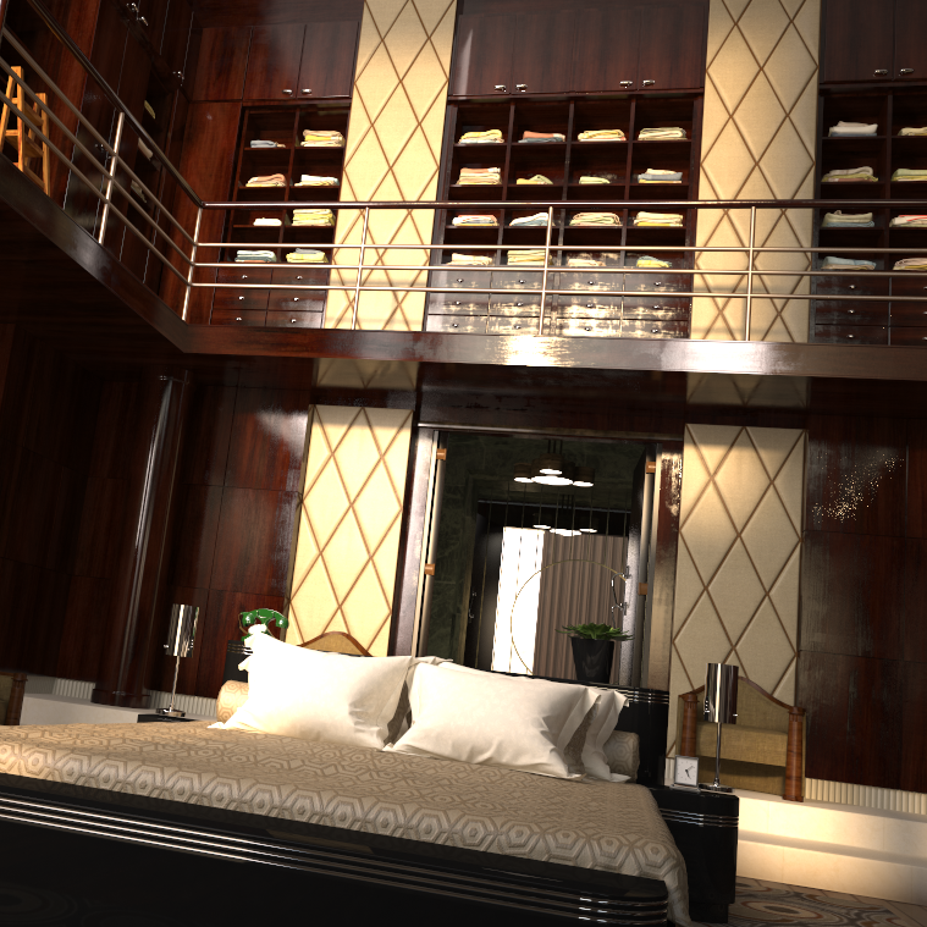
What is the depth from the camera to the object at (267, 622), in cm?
405.6
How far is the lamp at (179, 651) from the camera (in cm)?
385.4
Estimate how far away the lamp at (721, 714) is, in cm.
338.1
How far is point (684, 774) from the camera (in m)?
3.25
